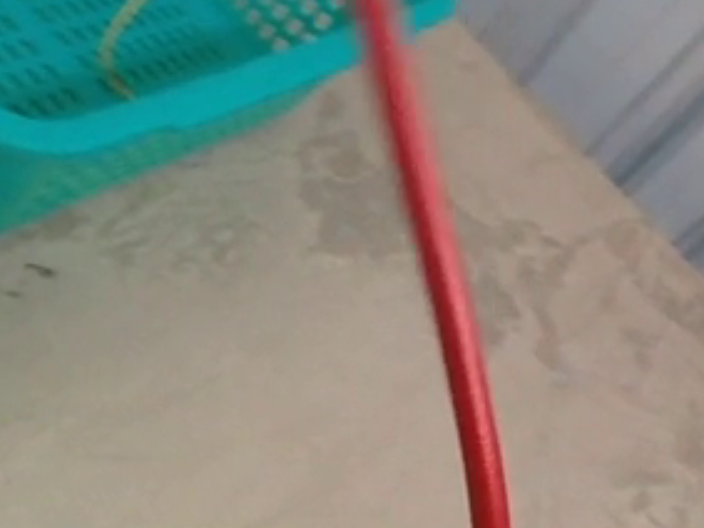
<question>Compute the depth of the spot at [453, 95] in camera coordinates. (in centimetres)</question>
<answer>about 60.6 centimetres</answer>
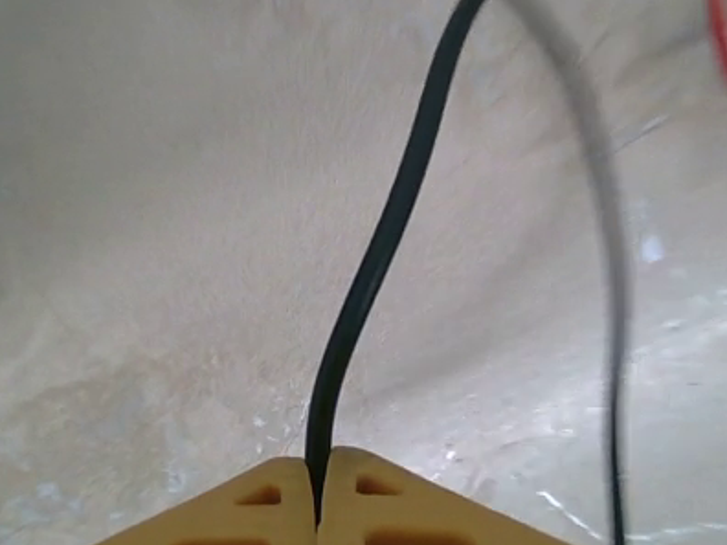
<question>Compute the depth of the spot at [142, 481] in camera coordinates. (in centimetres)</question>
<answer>about 20.8 centimetres</answer>
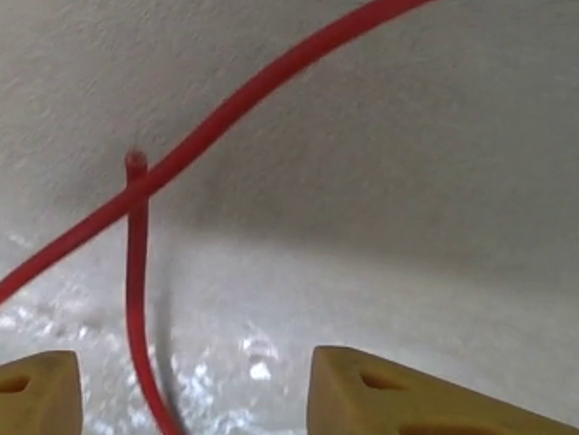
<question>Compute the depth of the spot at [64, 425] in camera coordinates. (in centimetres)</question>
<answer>about 8.6 centimetres</answer>
